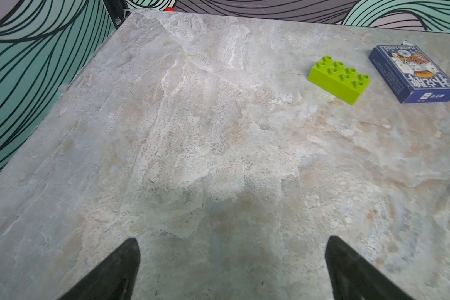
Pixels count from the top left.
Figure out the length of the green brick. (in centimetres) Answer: 6.4
